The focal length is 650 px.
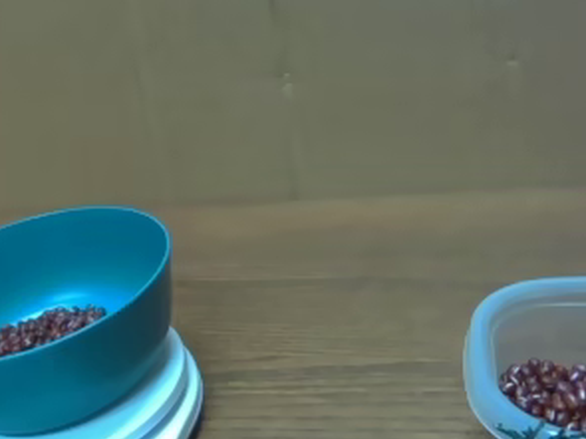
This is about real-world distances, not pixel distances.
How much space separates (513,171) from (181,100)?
0.318m

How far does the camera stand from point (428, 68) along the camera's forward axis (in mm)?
590

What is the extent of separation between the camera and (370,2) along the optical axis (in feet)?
1.889

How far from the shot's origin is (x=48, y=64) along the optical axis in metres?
0.655

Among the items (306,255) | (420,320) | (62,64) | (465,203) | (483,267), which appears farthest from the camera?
(62,64)

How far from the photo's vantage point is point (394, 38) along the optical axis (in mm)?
585

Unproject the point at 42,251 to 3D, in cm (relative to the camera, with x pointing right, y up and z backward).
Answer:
(-17.3, -2.2, -42.4)

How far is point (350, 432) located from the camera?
36.0 centimetres

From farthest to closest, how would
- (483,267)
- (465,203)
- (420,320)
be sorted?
(465,203), (483,267), (420,320)

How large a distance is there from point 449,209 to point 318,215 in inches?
4.57

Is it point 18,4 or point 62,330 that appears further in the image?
point 18,4

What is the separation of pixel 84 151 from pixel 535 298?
0.510m

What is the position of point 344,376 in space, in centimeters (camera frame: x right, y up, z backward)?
(3.0, -9.7, -40.3)

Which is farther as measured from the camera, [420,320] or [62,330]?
[420,320]

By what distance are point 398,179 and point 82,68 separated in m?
0.338

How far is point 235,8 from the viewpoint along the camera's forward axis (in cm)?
59.9

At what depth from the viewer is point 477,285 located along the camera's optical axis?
482 mm

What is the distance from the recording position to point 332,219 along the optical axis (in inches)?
24.00

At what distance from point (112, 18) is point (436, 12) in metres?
0.302

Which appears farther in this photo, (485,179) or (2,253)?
(485,179)

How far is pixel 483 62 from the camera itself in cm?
57.9

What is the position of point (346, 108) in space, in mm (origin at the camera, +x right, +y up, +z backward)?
(47, 103, -618)

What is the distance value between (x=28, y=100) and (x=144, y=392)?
457 mm
